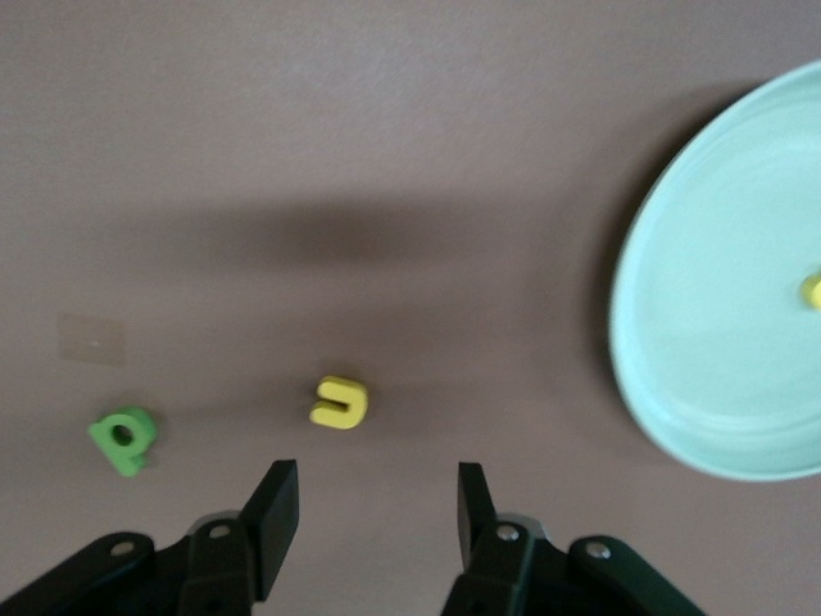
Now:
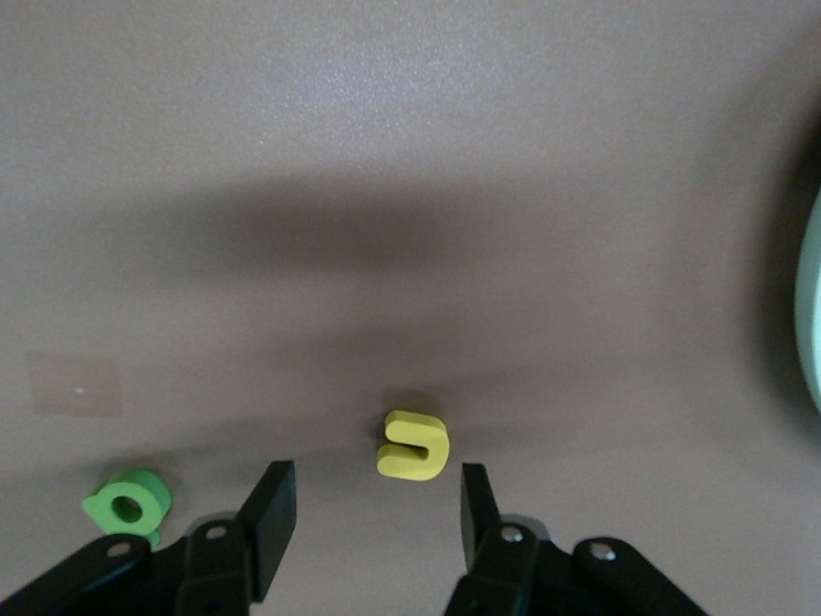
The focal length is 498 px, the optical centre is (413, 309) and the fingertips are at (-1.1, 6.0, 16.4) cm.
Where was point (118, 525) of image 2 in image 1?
[114, 447]
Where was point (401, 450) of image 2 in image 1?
[329, 405]
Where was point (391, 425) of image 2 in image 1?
[323, 385]
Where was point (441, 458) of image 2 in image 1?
[360, 413]
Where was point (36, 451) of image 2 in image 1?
[57, 386]
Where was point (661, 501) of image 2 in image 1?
[524, 458]
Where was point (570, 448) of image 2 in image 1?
[456, 411]
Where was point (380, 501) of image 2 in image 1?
[311, 443]
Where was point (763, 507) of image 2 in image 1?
[599, 467]
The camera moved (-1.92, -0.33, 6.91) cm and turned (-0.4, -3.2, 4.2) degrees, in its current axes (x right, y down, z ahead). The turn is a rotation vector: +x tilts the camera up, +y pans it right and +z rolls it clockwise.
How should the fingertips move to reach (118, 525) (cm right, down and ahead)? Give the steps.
In image 1: (114, 447)
Lens distortion: small
Without the rotation = (114, 447) rotated by (0.4, 3.2, -4.2) degrees = (161, 459)
Disparity in y = 459 - 525 = -66 px
Pixels from centre = 459 - 309 = 150 px
Depth = (focal length * move down - pixels from centre * move ahead) / disparity = (498 * (-0.33) - 150 * 6.91) / (-66) = (-164.34 - 1036.5) / (-66) = -1200.84 / (-66) = 18.2 cm
Right of the camera ≈ -10.9 cm
Down from the camera ≈ 8.0 cm
From the fingertips = (right, down, depth) - fingertips = (-10.9, 8.0, 18.2) - (-1.1, 6.0, 16.4) = (-9.8, 2.0, 1.8) cm
Between the fingers? no
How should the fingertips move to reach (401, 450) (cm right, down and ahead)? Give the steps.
In image 1: (329, 405)
Lens distortion: small
Without the rotation = (329, 405) rotated by (0.4, 3.2, -4.2) degrees = (364, 406)
Disparity in y = 406 - 450 = -44 px
Pixels from centre = 406 - 309 = 97 px
Depth = (focal length * move down - pixels from centre * move ahead) / disparity = (498 * (-0.33) - 97 * 6.91) / (-44) = (-164.34 - 670.27) / (-44) = -834.61 / (-44) = 19.0 cm
Right of the camera = (x - centre x) * depth / focal length = (401 - 413) * 19.0 / 498 = -0.5 cm
Down from the camera = (y - centre y) * depth / focal length = (450 - 309) * 19.0 / 498 = 5.4 cm
From the fingertips = (right, down, depth) - fingertips = (-0.5, 5.4, 19.0) - (-1.1, 6.0, 16.4) = (0.6, -0.6, 2.6) cm
Between the fingers? no
